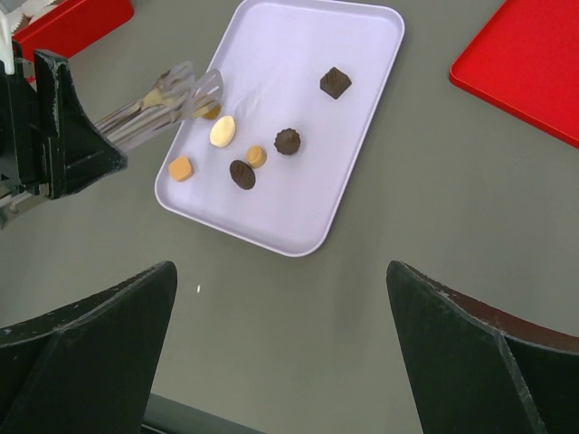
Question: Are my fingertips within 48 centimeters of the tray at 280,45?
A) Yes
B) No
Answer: A

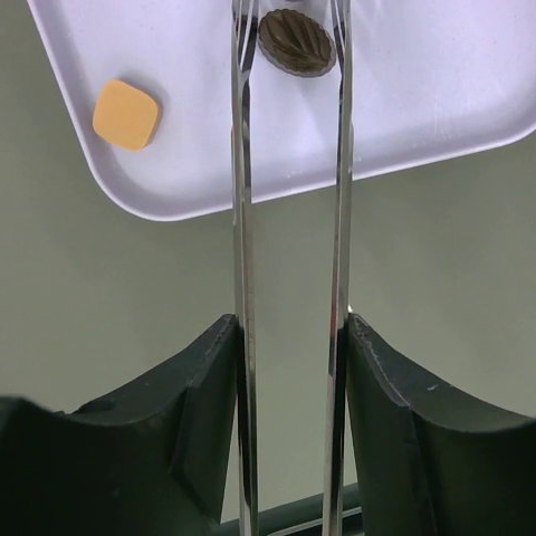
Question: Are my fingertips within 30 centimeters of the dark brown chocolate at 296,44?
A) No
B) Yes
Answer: B

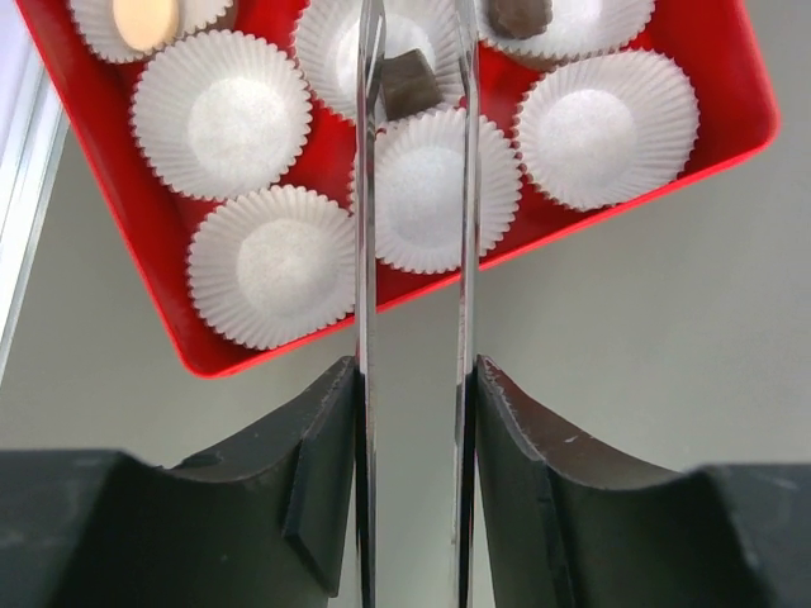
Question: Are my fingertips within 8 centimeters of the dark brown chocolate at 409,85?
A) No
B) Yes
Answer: A

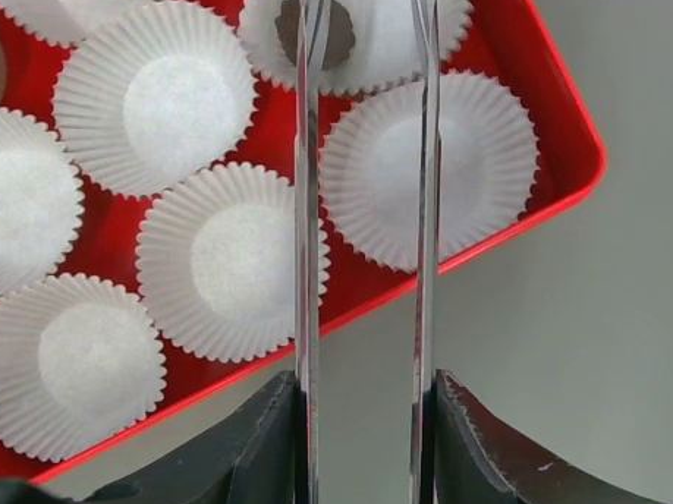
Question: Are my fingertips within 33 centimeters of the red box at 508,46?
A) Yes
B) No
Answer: A

